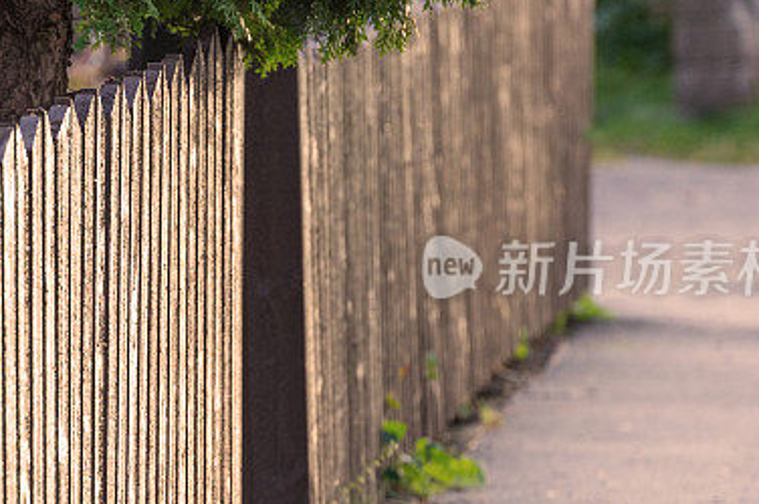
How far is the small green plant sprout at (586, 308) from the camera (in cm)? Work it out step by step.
Endpoints: (566, 315), (611, 316)
Physical size ~ 22.2 cm
Size in pixels = sqrt((611 - 566)**2 + (316 - 315)**2) = 45 px
Focal length ~ 4110 px
Distance = focal length * physical size / size in pixels = 4110 * 22.2 / 45 = 2027.6 cm
